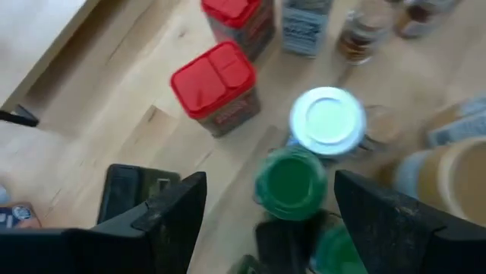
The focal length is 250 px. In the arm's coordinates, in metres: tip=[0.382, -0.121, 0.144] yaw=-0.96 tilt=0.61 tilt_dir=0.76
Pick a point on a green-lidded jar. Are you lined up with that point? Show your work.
Green-lidded jar: at (291, 183)
Where the gripper would land if lowered vertically: (268, 187)
Gap right in the image ≈ 0.014 m
Gap up in the image ≈ 0.002 m
Image right, in the arm's axes = (cos(yaw), sin(yaw)) = (cos(-0.96), sin(-0.96)) = (0.574, -0.819)
Image up, in the arm's axes = (-sin(yaw), cos(yaw)) = (0.819, 0.574)
Move = gap right * image right + gap up * image up = 0.014 * (0.574, -0.819) + 0.002 * (0.819, 0.574) = (0.010, -0.010) m
New position = tip + move = (0.382, -0.121) + (0.010, -0.010) = (0.392, -0.131) m
Distance to move = sqrt(0.010^2 + (-0.010)^2) = 0.014 m
Lined up (within 0.02 m)? 0.014 < 0.02, so yes
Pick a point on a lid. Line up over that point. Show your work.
Lid: at (216, 77)
Where the gripper would land if lowered vertically: (268, 187)
Gap right in the image ≈ -0.040 m
Gap up in the image ≈ 0.088 m
Image right, in the arm's axes = (cos(yaw), sin(yaw)) = (cos(-0.96), sin(-0.96)) = (0.574, -0.819)
Image up, in the arm's axes = (-sin(yaw), cos(yaw)) = (0.819, 0.574)
Move = gap right * image right + gap up * image up = -0.040 * (0.574, -0.819) + 0.088 * (0.819, 0.574) = (0.049, 0.083) m
New position = tip + move = (0.382, -0.121) + (0.049, 0.083) = (0.431, -0.038) m
Distance to move = sqrt(0.049^2 + 0.083^2) = 0.096 m
Lined up before the move (within 0.02 m)? 0.096 >= 0.02, so no
